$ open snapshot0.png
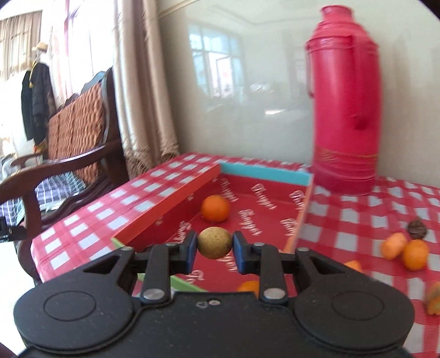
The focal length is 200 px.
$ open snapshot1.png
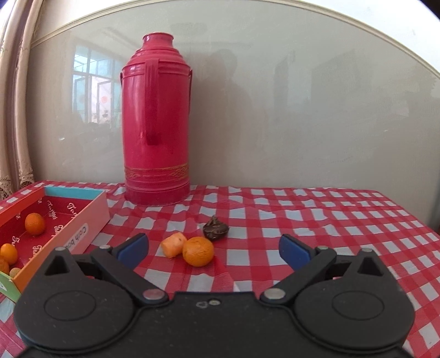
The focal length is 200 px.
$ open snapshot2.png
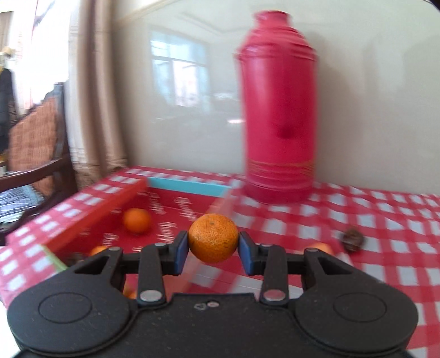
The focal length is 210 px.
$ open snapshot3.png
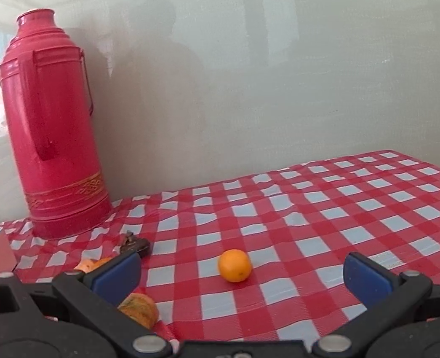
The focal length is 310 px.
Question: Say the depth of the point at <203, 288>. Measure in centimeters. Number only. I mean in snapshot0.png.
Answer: 19.6

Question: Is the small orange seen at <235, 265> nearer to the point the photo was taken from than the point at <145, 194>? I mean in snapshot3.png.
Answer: Yep.

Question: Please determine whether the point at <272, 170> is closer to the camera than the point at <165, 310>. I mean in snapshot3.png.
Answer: Nope.

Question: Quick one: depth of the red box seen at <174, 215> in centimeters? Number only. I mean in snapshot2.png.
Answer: 35.2

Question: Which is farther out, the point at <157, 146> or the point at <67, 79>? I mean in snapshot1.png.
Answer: point at <67, 79>

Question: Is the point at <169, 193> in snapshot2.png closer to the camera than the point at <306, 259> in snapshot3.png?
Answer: Nope.

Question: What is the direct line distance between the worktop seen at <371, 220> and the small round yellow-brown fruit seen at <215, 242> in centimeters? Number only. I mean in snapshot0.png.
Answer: 27.3

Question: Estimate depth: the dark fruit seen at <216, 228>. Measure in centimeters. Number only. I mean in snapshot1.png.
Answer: 29.4

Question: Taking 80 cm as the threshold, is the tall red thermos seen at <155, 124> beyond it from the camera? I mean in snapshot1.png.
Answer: Nope.

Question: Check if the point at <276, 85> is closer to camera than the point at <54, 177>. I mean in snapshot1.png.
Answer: Yep.

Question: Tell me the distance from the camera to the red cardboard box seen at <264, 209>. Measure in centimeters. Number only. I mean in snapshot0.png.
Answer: 31.6

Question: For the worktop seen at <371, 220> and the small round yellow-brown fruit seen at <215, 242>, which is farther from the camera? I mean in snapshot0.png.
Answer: worktop

